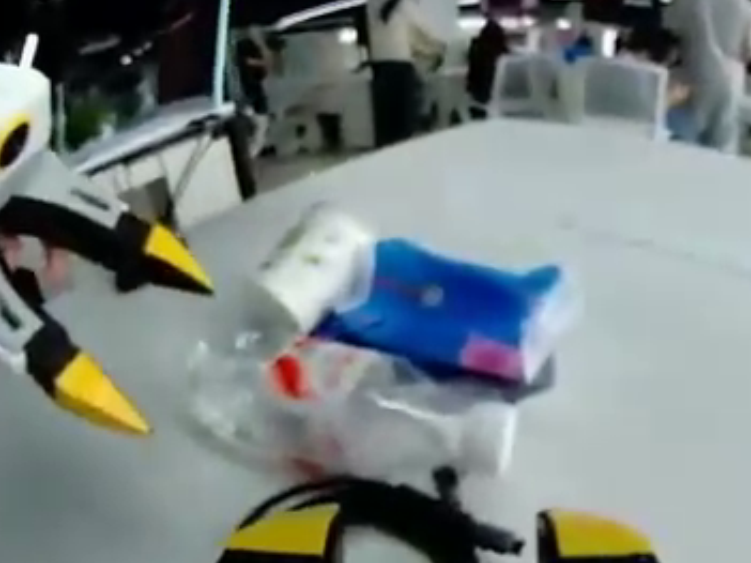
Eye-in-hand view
Input: How wide is the white cap at (488, 422), so I know how far to open the claw?
Output: 2.2 centimetres
Input: Looking at this photo, what's the depth of the white cap at (488, 422)?
Output: 18.4 centimetres
